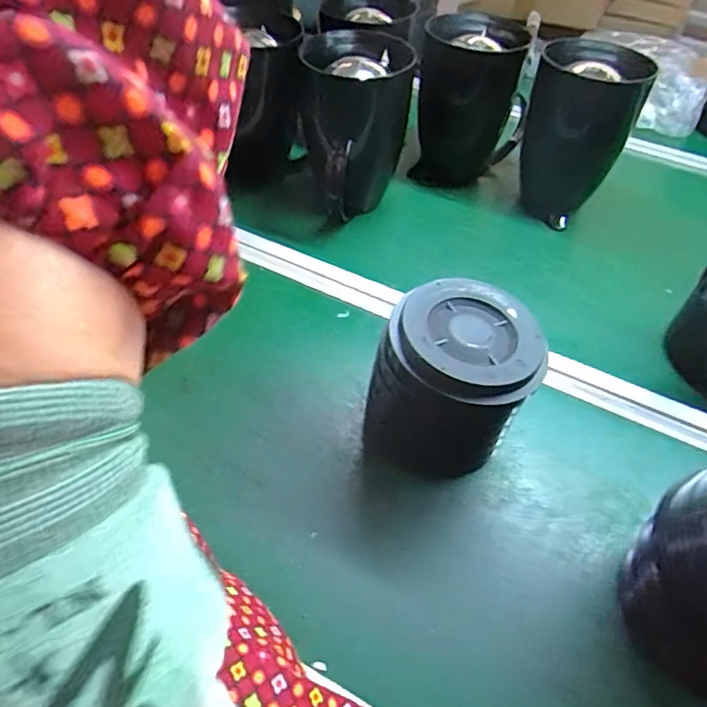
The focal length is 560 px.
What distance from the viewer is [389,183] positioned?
74.9cm

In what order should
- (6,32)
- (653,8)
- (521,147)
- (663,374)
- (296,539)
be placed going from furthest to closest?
(653,8) → (521,147) → (663,374) → (296,539) → (6,32)

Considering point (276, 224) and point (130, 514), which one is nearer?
point (130, 514)

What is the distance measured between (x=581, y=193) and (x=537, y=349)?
1.367ft

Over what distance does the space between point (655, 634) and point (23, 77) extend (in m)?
0.46

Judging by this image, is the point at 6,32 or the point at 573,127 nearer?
the point at 6,32

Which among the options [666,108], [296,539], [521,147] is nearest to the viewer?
[296,539]

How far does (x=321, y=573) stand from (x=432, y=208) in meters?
0.51

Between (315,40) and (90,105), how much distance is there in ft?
2.01

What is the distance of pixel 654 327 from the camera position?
0.63 meters

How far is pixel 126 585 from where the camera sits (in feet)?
0.39

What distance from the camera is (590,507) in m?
0.47

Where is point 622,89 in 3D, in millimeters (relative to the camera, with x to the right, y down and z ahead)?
(314, -308, 649)

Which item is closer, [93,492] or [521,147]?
[93,492]

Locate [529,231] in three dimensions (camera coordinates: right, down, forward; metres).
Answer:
(0.231, -0.160, 0.729)

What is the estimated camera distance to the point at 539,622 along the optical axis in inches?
16.06

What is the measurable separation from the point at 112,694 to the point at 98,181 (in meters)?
0.11

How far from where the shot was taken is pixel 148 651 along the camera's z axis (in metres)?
0.12

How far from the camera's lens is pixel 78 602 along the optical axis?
0.357 ft

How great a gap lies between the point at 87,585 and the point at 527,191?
2.642ft

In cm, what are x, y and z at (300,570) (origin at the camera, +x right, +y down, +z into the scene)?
(-3.9, 16.1, 41.5)

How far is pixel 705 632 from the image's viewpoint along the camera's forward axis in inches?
13.47

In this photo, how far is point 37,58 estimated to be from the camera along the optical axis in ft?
0.39
